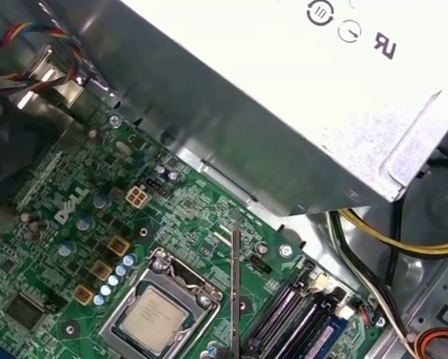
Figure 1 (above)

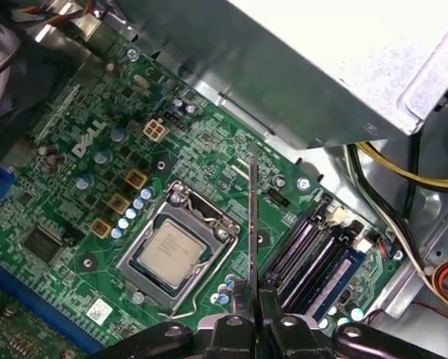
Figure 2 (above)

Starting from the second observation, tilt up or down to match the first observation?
up
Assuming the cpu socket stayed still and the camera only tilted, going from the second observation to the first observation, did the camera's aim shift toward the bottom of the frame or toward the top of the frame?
toward the top of the frame
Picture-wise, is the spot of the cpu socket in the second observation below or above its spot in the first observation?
above
